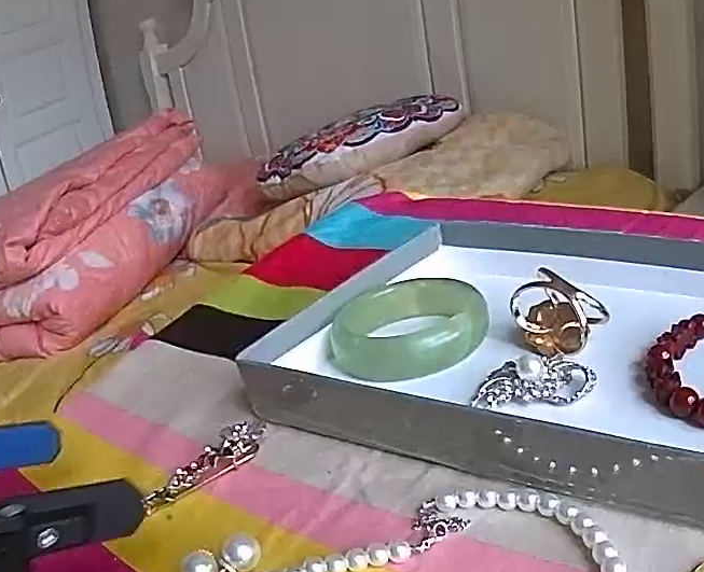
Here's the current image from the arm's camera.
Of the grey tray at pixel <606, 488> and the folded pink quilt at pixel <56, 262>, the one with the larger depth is the folded pink quilt.
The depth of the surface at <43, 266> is 1.04 meters.
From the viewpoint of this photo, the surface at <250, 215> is 1.23 meters away.
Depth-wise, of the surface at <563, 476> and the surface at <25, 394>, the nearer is the surface at <563, 476>.
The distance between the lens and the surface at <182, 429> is 0.33 meters.
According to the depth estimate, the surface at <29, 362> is 1.07 meters from the camera.
